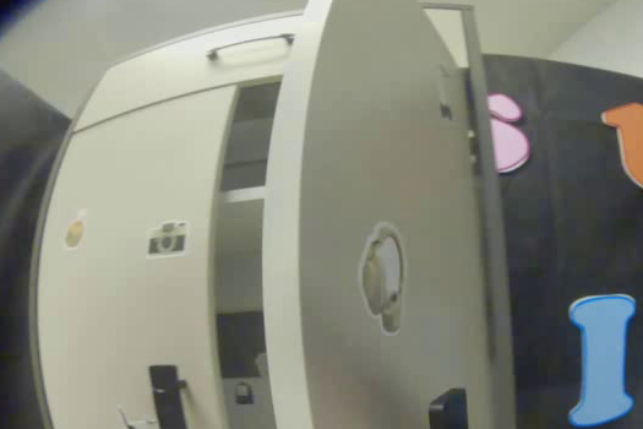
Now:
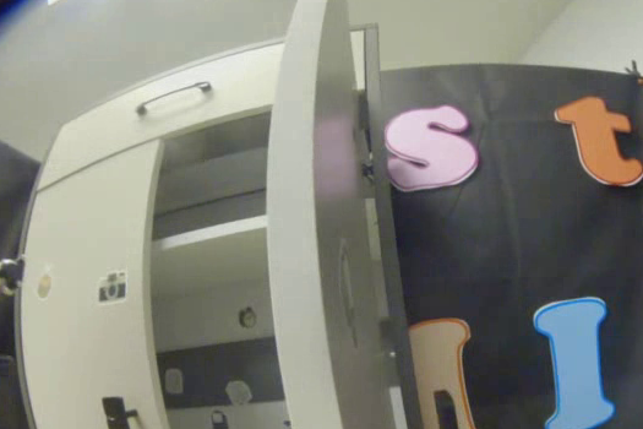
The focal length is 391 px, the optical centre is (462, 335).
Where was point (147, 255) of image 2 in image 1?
[214, 207]
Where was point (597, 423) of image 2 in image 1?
[615, 416]
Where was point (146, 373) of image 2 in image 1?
[204, 338]
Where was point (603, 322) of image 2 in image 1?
[631, 320]
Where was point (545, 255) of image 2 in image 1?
[584, 251]
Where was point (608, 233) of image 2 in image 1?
[642, 236]
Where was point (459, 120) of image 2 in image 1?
[513, 111]
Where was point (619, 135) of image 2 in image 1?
out of view
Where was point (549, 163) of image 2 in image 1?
[594, 162]
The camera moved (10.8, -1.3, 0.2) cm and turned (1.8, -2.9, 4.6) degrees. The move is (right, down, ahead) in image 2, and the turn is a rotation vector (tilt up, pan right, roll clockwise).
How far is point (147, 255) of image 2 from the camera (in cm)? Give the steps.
In image 1: (214, 207)
Lens distortion: too large to triangulate
Depth ≈ 30.3 cm
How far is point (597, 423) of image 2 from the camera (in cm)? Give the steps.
In image 1: (615, 416)
Lens distortion: too large to triangulate
Depth ≈ 76.7 cm
